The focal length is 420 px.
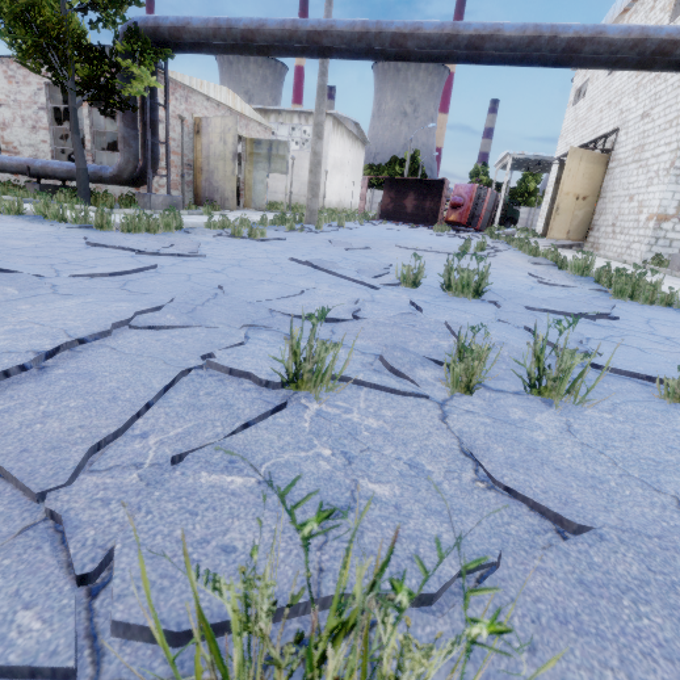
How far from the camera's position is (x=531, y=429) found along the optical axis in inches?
76.9

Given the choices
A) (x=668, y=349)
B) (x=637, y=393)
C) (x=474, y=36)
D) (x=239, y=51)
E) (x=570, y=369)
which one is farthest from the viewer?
(x=239, y=51)

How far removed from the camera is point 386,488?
1.37 meters

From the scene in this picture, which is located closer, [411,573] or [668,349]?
[411,573]

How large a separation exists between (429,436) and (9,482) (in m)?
1.49

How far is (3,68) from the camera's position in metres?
16.9

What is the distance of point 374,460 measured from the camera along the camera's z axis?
5.04 feet

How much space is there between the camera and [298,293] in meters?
4.11

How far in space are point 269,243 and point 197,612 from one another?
8.37 meters

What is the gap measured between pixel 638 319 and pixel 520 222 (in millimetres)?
74744

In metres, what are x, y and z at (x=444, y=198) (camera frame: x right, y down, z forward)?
(6.84, -9.24, 27.92)

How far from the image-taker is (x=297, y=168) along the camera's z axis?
122 feet

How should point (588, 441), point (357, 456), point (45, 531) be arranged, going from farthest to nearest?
1. point (588, 441)
2. point (357, 456)
3. point (45, 531)

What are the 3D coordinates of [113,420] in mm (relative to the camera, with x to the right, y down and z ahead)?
(-857, 307, 1568)

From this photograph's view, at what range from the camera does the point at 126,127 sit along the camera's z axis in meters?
12.9

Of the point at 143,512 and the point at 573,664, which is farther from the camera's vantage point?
the point at 143,512

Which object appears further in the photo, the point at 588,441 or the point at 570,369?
the point at 570,369

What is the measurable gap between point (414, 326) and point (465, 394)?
1.06 m

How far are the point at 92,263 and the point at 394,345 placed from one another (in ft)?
12.3

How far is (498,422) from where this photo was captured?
200 cm

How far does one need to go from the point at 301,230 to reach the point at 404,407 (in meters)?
10.5

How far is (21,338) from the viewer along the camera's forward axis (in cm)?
219

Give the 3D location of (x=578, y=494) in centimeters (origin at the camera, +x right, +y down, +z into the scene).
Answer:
(82, 54, 146)
